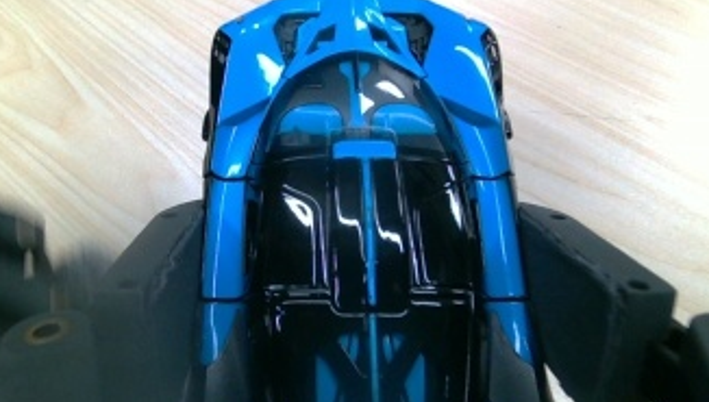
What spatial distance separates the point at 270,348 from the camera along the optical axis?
0.078 meters

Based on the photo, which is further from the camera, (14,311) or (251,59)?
(14,311)

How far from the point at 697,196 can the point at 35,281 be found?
251 mm

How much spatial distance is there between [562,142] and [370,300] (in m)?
0.180

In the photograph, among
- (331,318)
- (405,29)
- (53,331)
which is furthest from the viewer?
(405,29)

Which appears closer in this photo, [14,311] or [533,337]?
[533,337]

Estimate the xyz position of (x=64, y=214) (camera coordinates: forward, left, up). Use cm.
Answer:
(21.1, 13.7, -0.6)

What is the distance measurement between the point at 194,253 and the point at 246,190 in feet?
0.046

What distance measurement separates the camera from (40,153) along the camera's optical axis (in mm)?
227

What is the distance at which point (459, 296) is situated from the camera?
0.268 feet

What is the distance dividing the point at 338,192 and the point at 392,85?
0.025m

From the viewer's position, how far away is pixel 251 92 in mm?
88

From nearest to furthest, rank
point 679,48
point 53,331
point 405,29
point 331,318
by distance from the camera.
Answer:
point 53,331, point 331,318, point 405,29, point 679,48

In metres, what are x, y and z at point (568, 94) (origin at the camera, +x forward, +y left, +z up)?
(0.239, -0.103, 0.052)

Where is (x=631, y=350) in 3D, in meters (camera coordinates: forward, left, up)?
(0.068, -0.038, -0.021)

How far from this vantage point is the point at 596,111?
0.768 ft

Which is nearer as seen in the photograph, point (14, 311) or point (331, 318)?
point (331, 318)

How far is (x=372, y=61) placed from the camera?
0.094 metres

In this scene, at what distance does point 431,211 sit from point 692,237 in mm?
175

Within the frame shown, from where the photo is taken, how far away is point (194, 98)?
241 mm

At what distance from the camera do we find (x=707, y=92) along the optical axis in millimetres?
238

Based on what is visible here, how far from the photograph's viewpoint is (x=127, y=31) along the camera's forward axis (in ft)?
0.867

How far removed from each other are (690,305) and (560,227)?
0.148 metres
